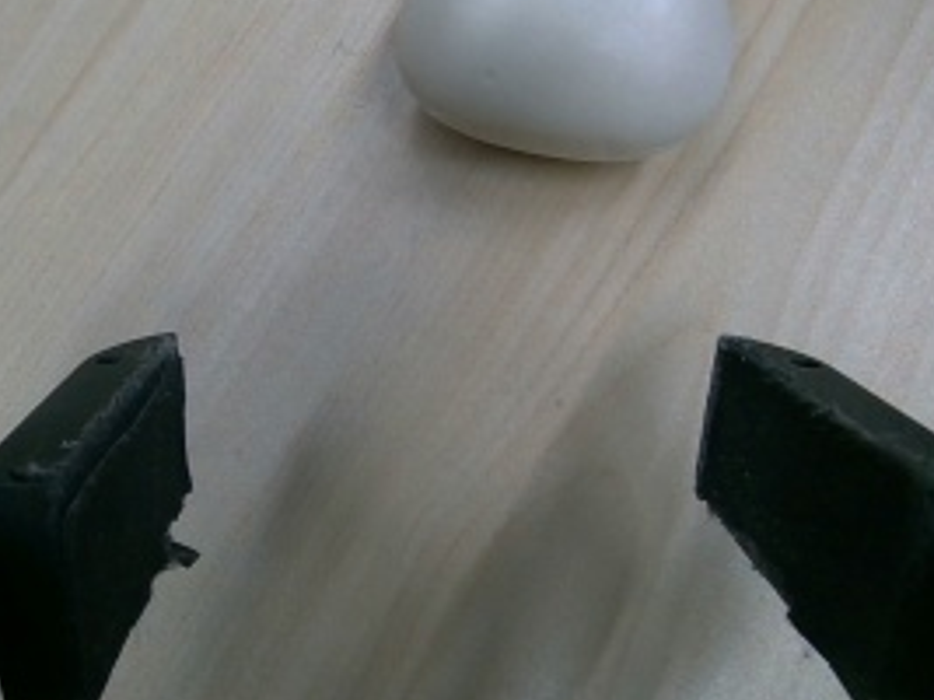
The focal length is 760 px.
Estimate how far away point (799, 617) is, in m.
0.080
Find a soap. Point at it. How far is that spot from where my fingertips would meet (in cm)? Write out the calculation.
Where the fingertips would meet: pixel (442, 386), depth ~ 11.4 cm
Soap: pixel (564, 19), depth ~ 10.8 cm
Forward = object depth - fingertip depth = 10.8 - 11.4 = -0.6 cm
Right of the fingertips ~ 1.7 cm
Down from the fingertips ~ -5.3 cm
Straight-line distance = sqrt(forward**2 + right**2 + down**2) = sqrt((-0.6)**2 + 1.7**2 + (-5.3)**2) = 5.6 cm
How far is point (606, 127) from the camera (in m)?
0.112
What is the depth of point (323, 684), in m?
0.123
